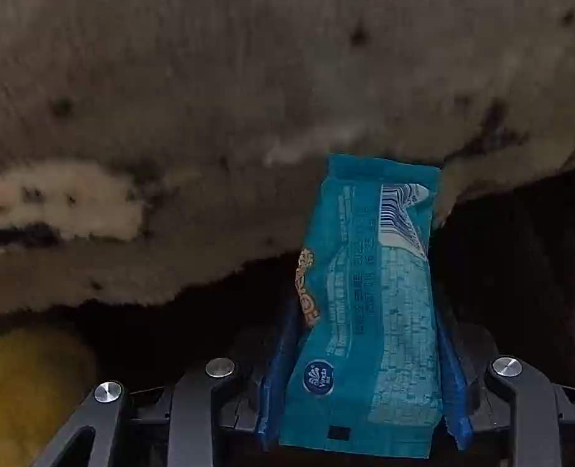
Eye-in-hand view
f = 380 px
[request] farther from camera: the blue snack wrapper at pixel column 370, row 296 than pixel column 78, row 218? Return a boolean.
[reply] false
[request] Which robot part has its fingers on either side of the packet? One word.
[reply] Gripper
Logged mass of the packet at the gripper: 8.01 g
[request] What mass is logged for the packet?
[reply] 8.01 g
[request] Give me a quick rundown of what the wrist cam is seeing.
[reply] A shiny blue-teal packet with printed text is upright between two dark gripper fingers. Behind it is a blurry, mottled grey-brown surface with dark gaps below it. A blurry yellow object sits in the lower left corner.
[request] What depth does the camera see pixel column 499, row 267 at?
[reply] 11.2 inches
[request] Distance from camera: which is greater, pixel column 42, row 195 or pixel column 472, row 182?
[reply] pixel column 472, row 182
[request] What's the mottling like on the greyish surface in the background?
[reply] Pale and dark blotches
